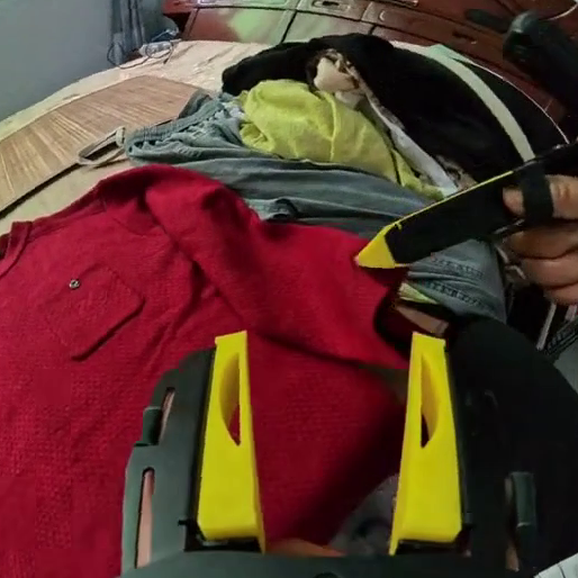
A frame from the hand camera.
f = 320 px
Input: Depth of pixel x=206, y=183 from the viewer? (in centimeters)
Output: ~47.8 cm.
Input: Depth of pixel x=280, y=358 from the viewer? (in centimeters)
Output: ~34.5 cm.
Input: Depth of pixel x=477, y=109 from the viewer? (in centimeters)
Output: ~40.9 cm.
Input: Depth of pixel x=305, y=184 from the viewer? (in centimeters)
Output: ~45.0 cm.
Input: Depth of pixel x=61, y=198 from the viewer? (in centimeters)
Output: ~57.1 cm.
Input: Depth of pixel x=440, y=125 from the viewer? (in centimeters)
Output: ~43.9 cm.
